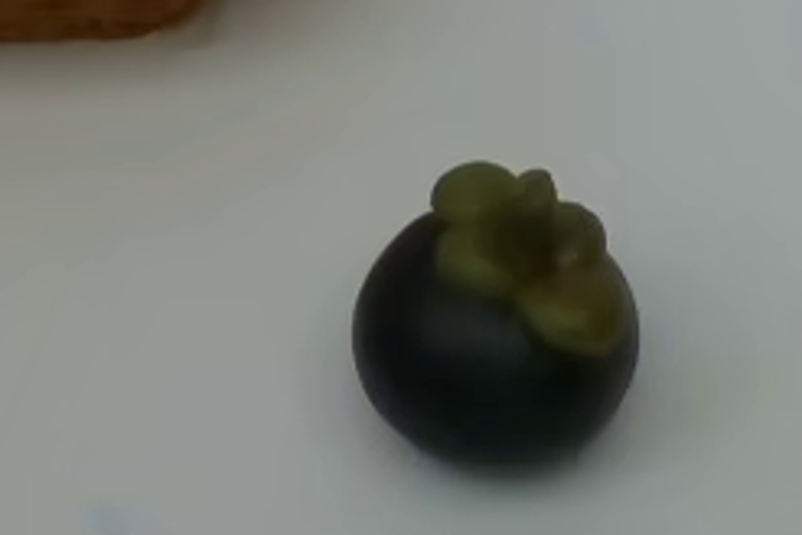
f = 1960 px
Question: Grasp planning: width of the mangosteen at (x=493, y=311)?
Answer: ~5.9 centimetres.

